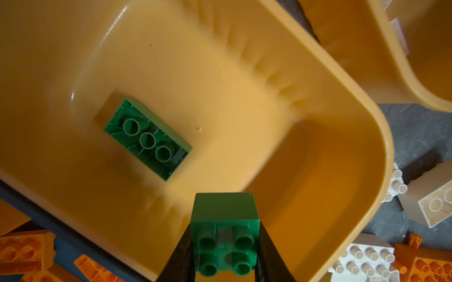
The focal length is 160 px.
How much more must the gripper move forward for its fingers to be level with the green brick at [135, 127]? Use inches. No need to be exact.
2 in.
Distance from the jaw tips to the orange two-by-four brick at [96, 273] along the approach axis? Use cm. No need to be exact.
2 cm.
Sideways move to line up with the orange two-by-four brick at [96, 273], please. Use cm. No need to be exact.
Left 13 cm.
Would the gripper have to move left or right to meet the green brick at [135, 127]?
Left.
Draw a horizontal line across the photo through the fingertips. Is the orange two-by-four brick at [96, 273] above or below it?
Below.
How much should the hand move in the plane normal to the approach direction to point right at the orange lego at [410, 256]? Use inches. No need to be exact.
Right 8 in; down 4 in.
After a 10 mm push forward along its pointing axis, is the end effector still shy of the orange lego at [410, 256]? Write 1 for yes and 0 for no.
1
